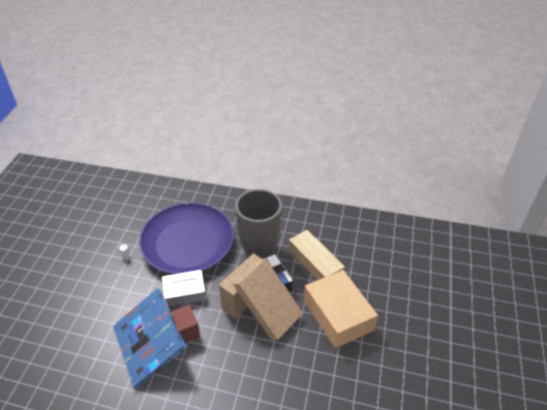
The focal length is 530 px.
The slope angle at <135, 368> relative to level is 32 deg.
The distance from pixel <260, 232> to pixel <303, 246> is 0.118 m.
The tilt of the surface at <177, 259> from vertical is 90 deg.
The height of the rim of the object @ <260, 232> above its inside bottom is 0.136 m.
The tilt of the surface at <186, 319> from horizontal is 0 deg.
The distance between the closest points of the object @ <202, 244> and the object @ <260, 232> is 0.019 m.
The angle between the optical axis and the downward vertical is 45 deg.
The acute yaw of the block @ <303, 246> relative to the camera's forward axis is 36 deg.
